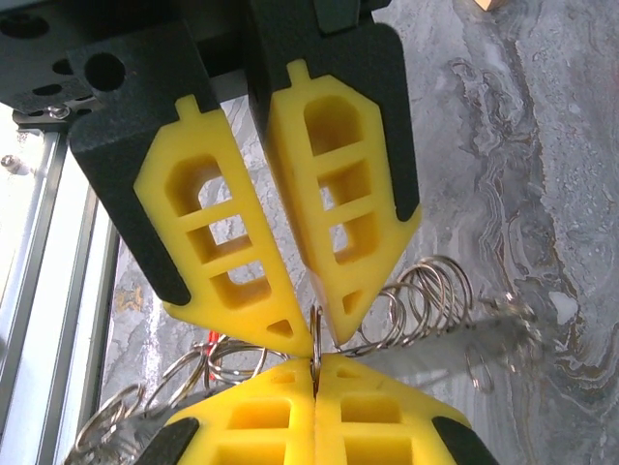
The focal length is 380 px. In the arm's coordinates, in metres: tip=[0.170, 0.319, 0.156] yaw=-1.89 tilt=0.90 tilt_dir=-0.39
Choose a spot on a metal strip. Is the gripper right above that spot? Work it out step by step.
Metal strip: pixel (26, 268)
Spot straight below the gripper: (295, 401)
Gap right in the image ~ -0.173 m
Gap up in the image ~ 0.079 m
Image right, in the arm's axes = (cos(yaw), sin(yaw)) = (cos(-1.89), sin(-1.89)) = (-0.314, -0.949)
Image up, in the arm's axes = (-sin(yaw), cos(yaw)) = (0.949, -0.314)
Move = gap right * image right + gap up * image up = -0.173 * (-0.314, -0.949) + 0.079 * (0.949, -0.314) = (0.129, 0.139) m
Target = tip + move = (0.170, 0.319) + (0.129, 0.139) = (0.299, 0.458) m
Distance to move = sqrt(0.129**2 + 0.139**2) = 0.190 m
Lined up (within 0.02 m)? 0.190 >= 0.02, so no
